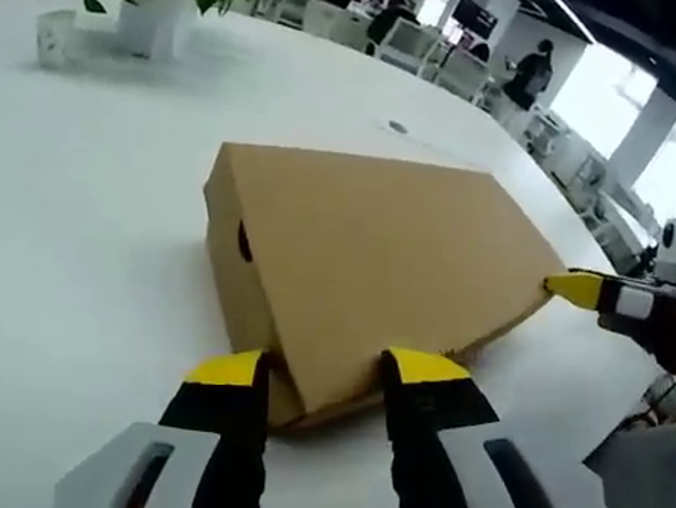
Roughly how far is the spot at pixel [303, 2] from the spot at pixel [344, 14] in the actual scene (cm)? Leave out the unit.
40.4
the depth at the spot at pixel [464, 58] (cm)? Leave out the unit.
270.0
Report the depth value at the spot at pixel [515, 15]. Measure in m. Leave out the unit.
4.702
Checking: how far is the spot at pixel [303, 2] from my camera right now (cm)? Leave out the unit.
223.5
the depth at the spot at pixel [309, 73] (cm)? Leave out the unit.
58.3
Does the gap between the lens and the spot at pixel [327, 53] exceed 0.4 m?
yes
